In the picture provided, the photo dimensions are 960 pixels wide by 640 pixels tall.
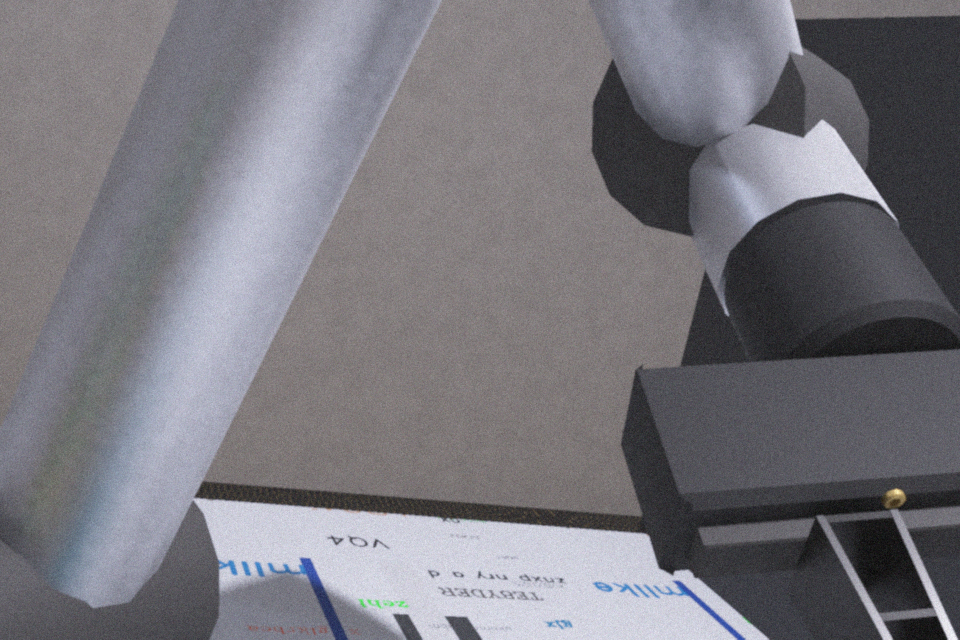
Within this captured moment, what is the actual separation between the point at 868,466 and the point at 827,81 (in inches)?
5.96

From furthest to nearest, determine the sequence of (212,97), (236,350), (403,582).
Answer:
1. (403,582)
2. (236,350)
3. (212,97)

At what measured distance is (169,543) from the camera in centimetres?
30.4

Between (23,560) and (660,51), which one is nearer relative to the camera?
(23,560)

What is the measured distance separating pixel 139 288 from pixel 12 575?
83 mm

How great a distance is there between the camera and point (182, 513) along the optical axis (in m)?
0.299

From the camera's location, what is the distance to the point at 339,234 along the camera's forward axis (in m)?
2.972

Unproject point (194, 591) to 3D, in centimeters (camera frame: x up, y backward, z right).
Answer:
(-7.8, -31.9, -8.2)

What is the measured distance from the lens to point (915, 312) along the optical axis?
268 mm

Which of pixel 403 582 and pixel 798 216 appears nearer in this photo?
pixel 798 216

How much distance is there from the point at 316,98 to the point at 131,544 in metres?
0.126

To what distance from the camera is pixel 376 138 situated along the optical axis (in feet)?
9.666

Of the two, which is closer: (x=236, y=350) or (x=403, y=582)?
(x=236, y=350)

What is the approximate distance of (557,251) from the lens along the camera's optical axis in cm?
321.2

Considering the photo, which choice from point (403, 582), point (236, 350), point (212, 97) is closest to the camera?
point (212, 97)

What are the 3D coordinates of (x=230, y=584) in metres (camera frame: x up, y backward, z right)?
(-0.141, -0.596, -0.133)

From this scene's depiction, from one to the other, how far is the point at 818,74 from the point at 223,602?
1.306 feet

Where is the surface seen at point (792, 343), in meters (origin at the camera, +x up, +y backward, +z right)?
(-0.006, -0.275, 0.077)

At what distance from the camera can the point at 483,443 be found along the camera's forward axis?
327.4 cm

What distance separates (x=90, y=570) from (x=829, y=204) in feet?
0.702

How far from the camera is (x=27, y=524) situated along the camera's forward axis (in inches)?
10.83

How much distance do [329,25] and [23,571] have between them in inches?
6.11

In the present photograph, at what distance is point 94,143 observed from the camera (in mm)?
2703
